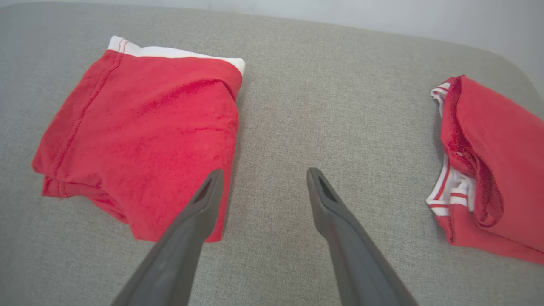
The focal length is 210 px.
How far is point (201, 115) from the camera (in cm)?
17.9
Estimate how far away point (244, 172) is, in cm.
20.5
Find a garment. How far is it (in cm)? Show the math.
Pixel: (138, 137)
Edge pixels: (50, 124), (232, 156)
Span in pixels = sqrt((232 - 50)^2 + (156 - 124)^2) = 185 px
Real span ≈ 16.4 cm
Depth = focal length * real span / span in pixels = 210 * 16.4 / 185 = 18.6 cm
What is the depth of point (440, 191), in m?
0.20
